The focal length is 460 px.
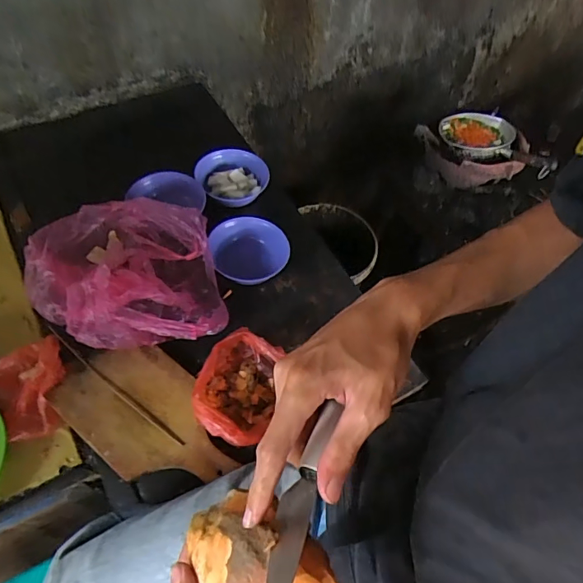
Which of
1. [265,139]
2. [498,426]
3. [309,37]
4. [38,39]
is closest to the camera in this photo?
[498,426]

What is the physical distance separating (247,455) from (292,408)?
0.403m

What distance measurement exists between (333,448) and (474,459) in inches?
3.68

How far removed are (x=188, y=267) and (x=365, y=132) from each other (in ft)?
3.476

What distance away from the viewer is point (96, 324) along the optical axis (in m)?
0.684

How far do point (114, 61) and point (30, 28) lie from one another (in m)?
0.168

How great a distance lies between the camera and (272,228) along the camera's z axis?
86.3 cm

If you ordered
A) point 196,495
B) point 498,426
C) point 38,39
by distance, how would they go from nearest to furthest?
point 498,426, point 196,495, point 38,39

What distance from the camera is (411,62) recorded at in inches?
59.70

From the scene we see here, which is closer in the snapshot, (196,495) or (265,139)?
(196,495)

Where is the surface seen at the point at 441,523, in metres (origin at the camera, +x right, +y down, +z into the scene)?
(0.100, 0.154, 0.307)

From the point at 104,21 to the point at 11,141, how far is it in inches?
12.49

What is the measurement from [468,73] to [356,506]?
1.696 meters

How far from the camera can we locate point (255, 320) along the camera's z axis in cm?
81.3

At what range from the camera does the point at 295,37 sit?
1199 mm

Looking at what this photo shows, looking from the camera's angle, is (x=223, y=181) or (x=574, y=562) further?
(x=223, y=181)

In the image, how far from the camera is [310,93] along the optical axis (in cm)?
138.5

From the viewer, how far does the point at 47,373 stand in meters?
0.683

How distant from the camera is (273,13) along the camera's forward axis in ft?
3.628

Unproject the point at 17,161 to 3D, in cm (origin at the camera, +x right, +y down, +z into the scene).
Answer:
(-59.2, -28.0, 100.1)

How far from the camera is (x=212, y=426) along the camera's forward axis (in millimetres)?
614

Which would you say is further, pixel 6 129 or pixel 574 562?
pixel 6 129

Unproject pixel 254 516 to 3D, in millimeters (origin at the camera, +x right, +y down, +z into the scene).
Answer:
(-23, 135, 278)
